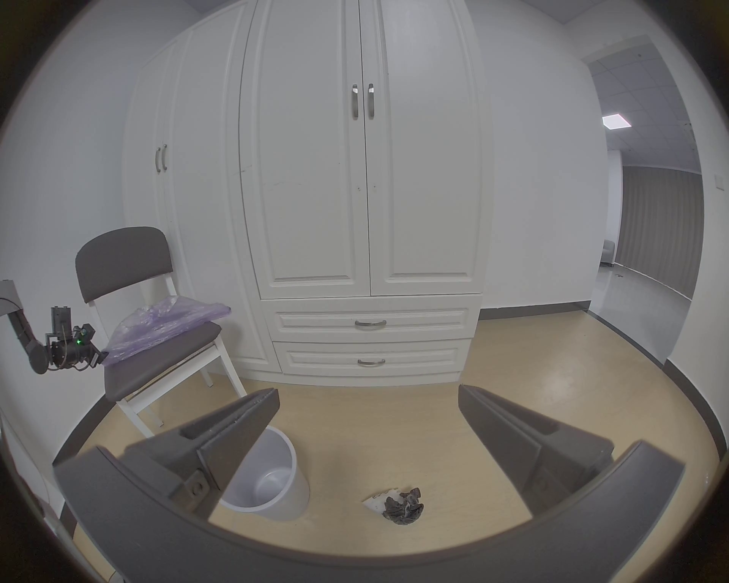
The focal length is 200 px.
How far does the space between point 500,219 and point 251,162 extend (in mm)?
1312

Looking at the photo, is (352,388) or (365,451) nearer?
(365,451)

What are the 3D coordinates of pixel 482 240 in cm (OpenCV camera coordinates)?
(37.9, -16.8, 56.7)

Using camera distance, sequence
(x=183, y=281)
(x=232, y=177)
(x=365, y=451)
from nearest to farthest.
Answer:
(x=232, y=177), (x=365, y=451), (x=183, y=281)

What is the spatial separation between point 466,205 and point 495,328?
102.7 cm

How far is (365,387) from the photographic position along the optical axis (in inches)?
32.52

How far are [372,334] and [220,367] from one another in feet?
2.66

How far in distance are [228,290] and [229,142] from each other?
52.0cm

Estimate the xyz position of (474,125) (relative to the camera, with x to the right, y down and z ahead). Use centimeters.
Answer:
(32.9, -50.1, 43.2)

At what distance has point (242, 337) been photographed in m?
0.74

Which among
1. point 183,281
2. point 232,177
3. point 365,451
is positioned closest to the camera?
point 232,177

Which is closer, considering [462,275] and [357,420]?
[462,275]

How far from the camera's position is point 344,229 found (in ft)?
1.88

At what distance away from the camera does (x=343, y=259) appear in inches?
23.96

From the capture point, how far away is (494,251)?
111.0cm

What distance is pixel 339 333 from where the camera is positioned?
27.80 inches

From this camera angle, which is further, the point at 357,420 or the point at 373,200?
the point at 357,420

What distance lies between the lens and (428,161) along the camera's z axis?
1.606 feet

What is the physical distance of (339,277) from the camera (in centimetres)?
63.2

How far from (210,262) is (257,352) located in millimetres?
419

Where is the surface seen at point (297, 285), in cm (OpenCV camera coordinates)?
(-22.6, -2.1, 64.3)

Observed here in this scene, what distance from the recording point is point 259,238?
584 millimetres

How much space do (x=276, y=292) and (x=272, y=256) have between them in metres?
0.13
